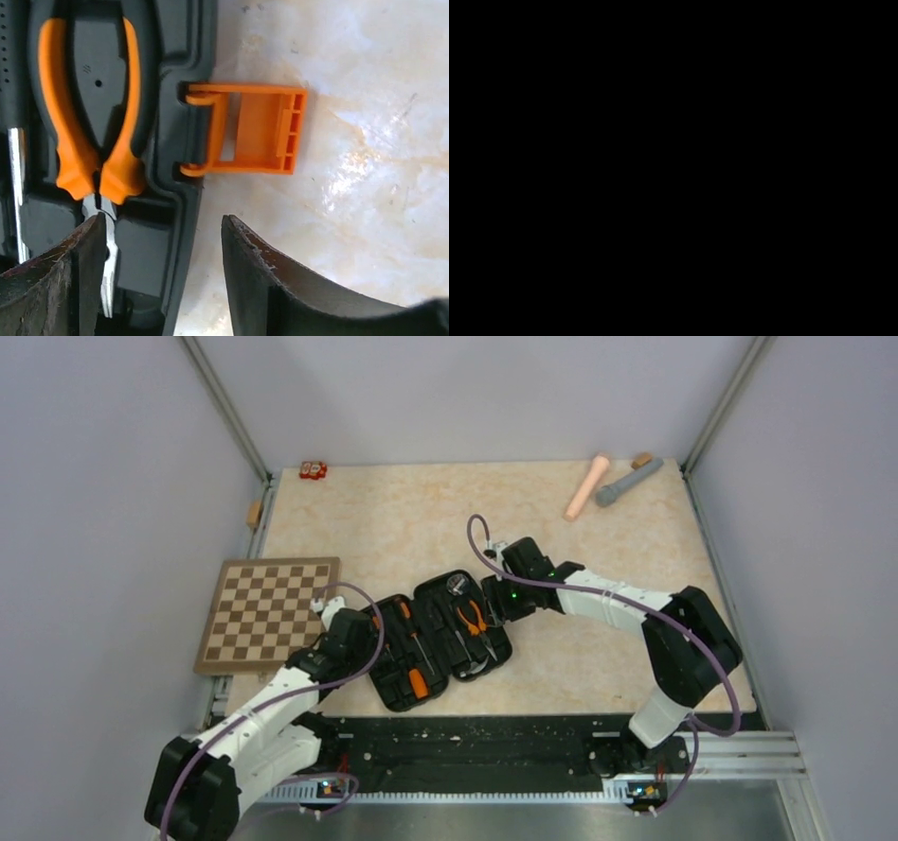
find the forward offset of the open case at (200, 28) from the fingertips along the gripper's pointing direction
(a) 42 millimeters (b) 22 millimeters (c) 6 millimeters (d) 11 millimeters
a
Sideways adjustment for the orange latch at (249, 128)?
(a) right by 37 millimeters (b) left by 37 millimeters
a
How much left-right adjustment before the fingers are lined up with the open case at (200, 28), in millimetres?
right by 13 millimeters
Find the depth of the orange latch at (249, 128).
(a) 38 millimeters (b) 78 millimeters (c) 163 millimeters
c
